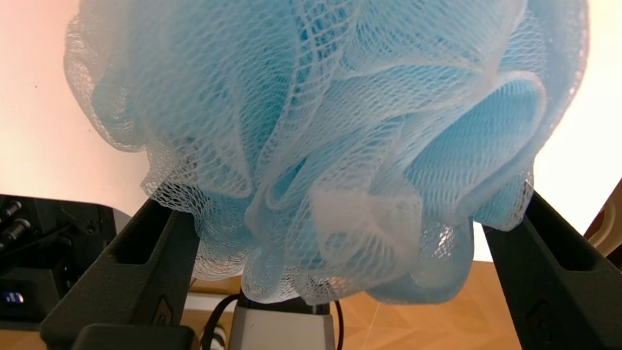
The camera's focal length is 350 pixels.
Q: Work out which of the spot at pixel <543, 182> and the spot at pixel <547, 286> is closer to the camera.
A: spot at pixel <547, 286>
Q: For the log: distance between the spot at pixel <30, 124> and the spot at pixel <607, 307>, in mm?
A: 332
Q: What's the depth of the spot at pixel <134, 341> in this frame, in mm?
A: 55
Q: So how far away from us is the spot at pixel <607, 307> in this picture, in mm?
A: 66
